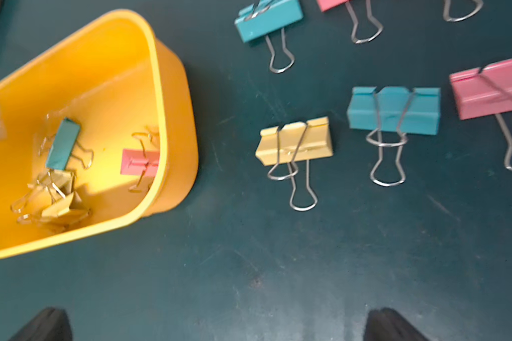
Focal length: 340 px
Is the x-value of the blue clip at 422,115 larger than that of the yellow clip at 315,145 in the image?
yes
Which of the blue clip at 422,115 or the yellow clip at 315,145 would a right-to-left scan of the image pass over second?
the yellow clip
